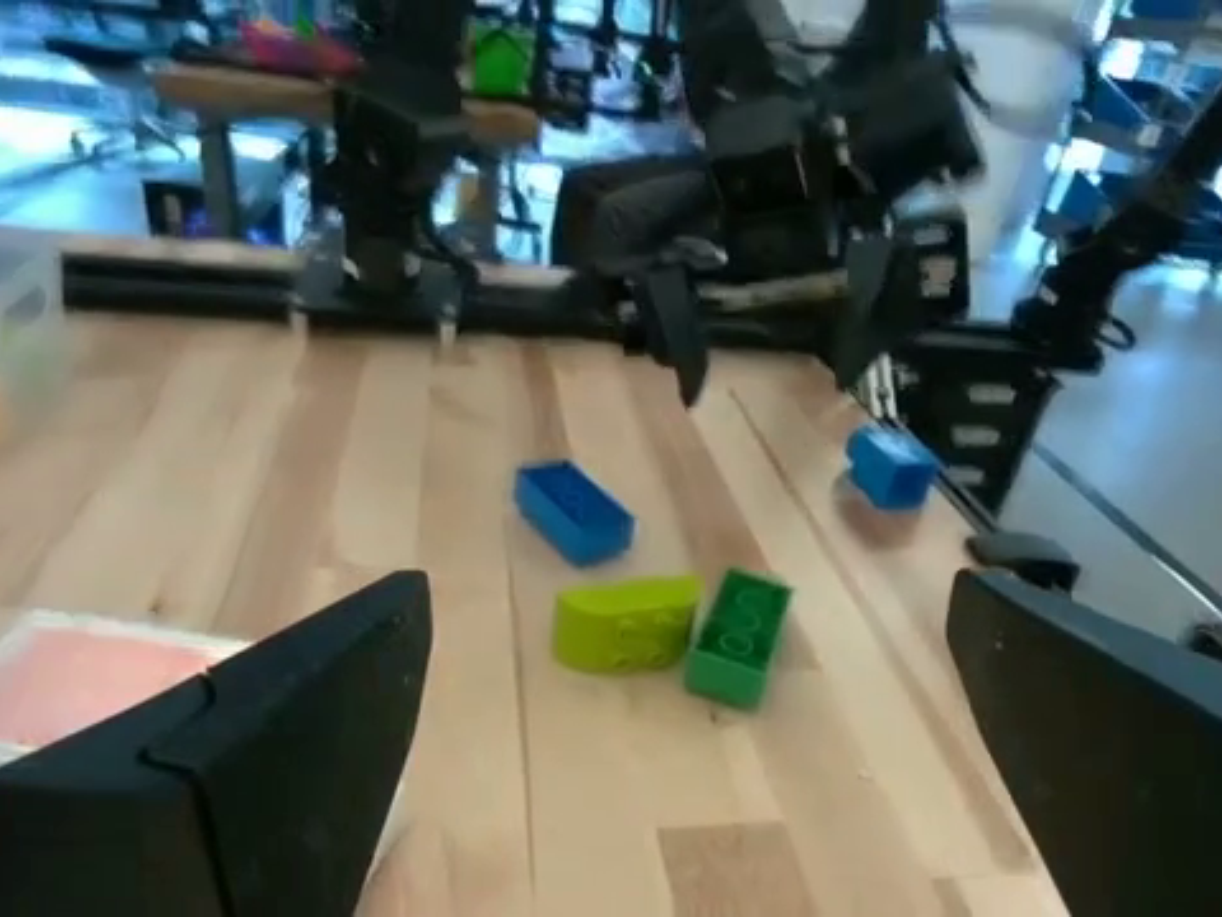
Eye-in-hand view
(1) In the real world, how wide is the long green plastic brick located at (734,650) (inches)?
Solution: I'd put it at 1.2 inches.
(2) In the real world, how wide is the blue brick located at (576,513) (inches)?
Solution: I'd put it at 1.5 inches.
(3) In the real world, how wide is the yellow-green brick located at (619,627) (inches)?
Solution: I'd put it at 1.5 inches.
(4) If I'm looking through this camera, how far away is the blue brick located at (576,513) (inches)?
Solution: Estimated at 16.0 inches.
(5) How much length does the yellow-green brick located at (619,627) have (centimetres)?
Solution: Best guess, 5.8 centimetres.
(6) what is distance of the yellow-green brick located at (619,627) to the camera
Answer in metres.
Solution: Close to 0.333 metres.
